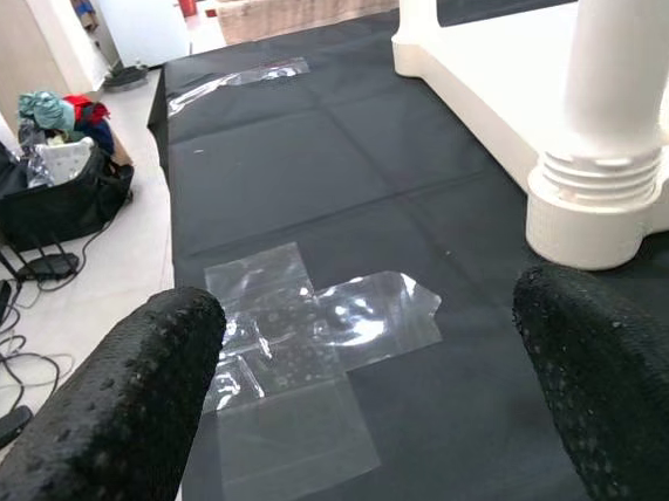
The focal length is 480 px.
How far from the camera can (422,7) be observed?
1.489 ft

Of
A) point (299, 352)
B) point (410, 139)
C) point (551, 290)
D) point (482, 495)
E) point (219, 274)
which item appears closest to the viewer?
point (551, 290)

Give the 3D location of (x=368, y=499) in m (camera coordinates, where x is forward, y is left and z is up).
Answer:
(0.158, -0.012, -0.084)

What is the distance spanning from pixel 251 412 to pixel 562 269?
143mm

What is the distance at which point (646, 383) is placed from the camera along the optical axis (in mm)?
62

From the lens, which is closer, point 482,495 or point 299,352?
point 482,495

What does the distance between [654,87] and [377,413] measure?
166mm

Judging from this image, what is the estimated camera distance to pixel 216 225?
313 millimetres

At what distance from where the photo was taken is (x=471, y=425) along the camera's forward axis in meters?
0.17

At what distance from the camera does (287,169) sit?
14.08 inches

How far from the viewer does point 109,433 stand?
58 millimetres

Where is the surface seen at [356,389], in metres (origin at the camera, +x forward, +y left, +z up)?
(0.194, -0.009, -0.057)

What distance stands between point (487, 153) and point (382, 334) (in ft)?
0.56

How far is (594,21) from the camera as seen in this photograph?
0.18 meters

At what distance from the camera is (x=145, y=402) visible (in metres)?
0.07

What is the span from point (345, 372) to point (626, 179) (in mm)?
142

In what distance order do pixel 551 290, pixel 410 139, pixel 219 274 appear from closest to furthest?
pixel 551 290, pixel 219 274, pixel 410 139

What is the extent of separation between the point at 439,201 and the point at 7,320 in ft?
5.22

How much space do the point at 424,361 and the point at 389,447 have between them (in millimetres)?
41

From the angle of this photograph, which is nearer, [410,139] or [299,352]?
[299,352]

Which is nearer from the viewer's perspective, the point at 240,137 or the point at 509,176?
the point at 509,176

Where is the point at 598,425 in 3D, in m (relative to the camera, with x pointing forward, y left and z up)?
(0.071, -0.040, -0.027)

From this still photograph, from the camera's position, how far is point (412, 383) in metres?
0.19
